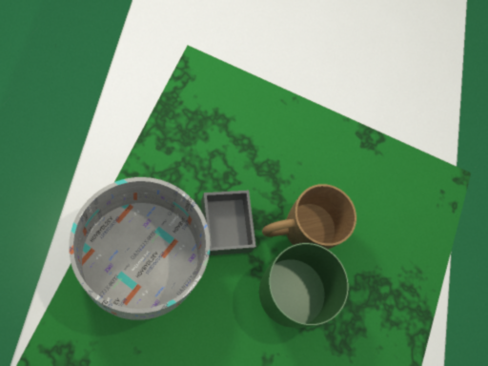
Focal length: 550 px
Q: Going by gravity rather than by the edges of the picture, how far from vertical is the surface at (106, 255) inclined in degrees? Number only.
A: 90
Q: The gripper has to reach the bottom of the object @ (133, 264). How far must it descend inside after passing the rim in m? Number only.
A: 0.079
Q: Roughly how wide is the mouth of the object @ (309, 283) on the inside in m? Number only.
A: 0.090
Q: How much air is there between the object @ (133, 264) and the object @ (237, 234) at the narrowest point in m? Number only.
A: 0.006
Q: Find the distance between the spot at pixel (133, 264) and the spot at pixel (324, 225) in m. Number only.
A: 0.248
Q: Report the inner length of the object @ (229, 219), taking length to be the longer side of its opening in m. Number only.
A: 0.066
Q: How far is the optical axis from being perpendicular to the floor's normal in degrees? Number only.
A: 68
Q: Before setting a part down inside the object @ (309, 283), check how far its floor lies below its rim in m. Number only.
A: 0.073
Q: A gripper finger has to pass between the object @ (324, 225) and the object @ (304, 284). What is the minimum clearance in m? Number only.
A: 0.004
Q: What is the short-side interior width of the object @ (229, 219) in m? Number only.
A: 0.050
